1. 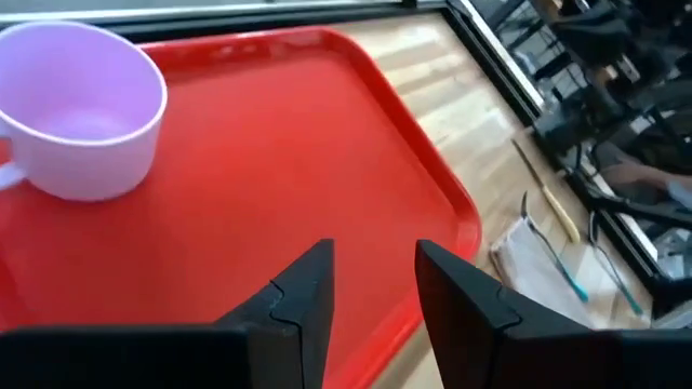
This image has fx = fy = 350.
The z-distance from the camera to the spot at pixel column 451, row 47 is 69.4 centimeters.
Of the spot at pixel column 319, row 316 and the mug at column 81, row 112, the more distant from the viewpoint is the mug at column 81, row 112.
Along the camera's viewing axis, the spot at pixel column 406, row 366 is 33.8 centimeters out.
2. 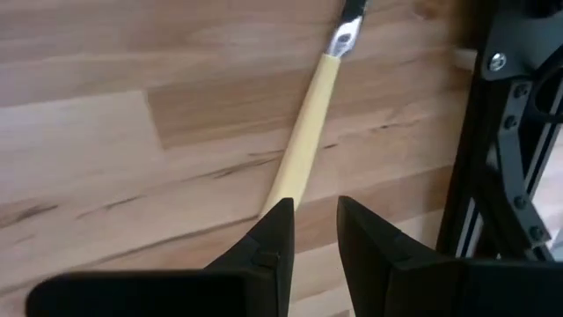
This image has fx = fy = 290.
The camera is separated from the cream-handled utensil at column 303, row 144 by 16.3 centimeters.
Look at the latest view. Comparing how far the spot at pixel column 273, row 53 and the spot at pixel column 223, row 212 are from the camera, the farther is the spot at pixel column 223, row 212.
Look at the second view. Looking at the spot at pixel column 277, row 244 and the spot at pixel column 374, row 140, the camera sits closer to the spot at pixel column 277, row 244.
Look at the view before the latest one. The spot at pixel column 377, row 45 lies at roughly 55.1 centimeters from the camera.
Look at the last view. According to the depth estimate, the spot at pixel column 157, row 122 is 14.0 centimeters from the camera.
